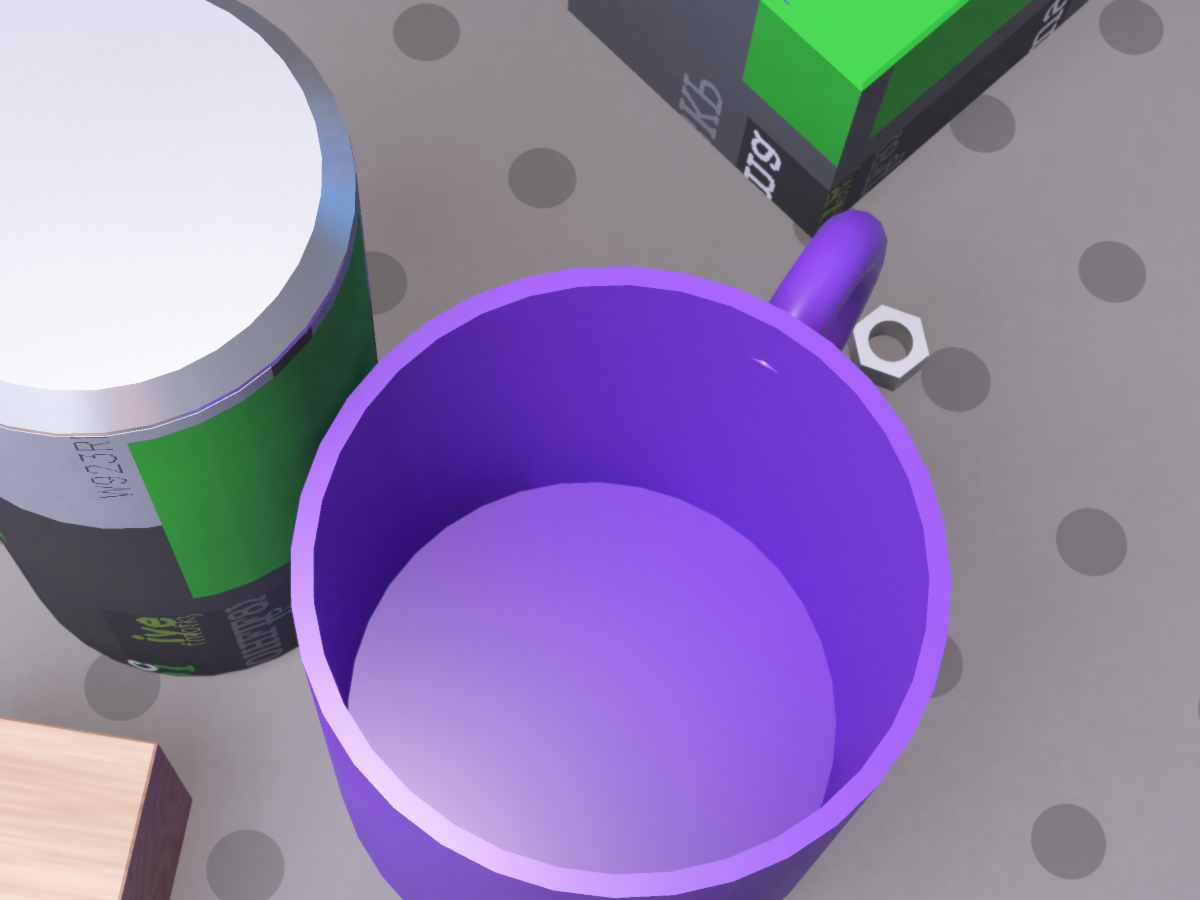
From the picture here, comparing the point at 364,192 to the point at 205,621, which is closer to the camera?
the point at 205,621

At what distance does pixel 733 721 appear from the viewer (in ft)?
1.21

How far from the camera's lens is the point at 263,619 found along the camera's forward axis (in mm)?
344

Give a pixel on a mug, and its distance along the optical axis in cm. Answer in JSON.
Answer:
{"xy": [621, 585], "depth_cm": 37.5}

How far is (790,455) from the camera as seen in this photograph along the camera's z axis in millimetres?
336

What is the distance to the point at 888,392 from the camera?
0.40m

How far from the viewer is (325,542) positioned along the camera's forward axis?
30.1 centimetres

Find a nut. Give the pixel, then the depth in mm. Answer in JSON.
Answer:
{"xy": [897, 330], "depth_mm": 396}

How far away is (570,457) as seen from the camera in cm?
36.9

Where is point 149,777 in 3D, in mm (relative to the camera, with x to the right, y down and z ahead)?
(-67, 49, 320)

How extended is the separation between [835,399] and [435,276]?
0.11 meters

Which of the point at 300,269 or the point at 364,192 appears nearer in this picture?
the point at 300,269

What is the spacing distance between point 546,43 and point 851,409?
0.466ft

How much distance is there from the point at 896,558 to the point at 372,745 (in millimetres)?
102

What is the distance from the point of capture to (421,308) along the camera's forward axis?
15.60 inches

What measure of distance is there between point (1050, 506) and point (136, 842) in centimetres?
17.3

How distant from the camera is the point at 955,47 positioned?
377 mm

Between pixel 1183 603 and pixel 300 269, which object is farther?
pixel 1183 603

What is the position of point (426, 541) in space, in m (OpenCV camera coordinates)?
(-0.030, 0.016, 0.374)
